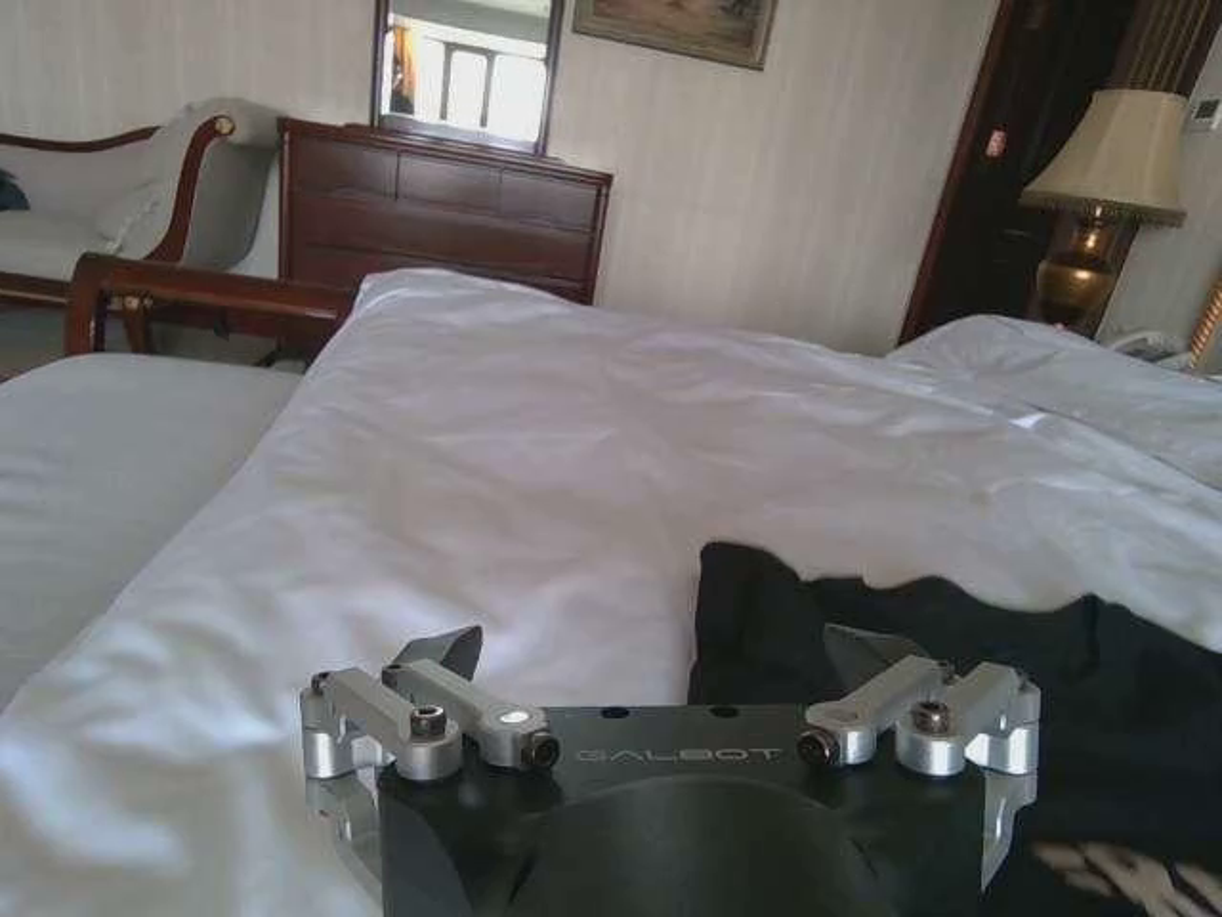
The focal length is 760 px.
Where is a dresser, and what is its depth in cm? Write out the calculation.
Location: (375, 201)
Endpoints: (282, 199), (601, 235)
Apparent size = sqrt((601 - 282)**2 + (235 - 199)**2) = 321 px
True size ~ 113.4 cm
Depth = focal length * true size / apparent size = 760 * 113.4 / 321 = 268.5 cm
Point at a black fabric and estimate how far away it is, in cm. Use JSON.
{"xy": [1127, 816], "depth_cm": 35.0}
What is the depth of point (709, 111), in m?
3.15
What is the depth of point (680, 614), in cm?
41.5
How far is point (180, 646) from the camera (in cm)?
33.6
